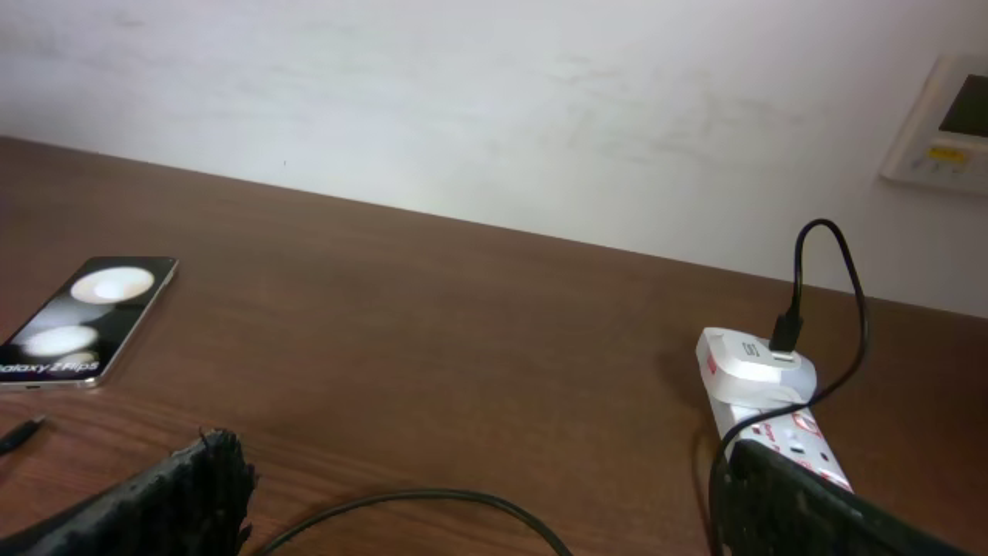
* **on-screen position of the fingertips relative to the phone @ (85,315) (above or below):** below
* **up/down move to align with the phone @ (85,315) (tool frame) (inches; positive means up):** -4
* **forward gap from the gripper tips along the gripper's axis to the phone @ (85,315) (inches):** 10
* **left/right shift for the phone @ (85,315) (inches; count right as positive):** -12
